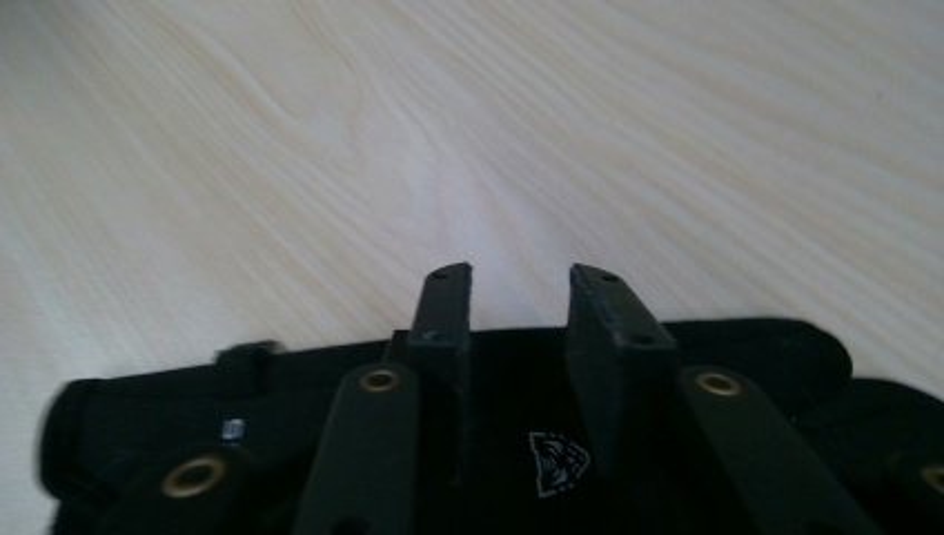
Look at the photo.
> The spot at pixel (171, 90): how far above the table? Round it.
0 inches
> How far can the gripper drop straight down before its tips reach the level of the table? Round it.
1 inch
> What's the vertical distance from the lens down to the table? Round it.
5 inches
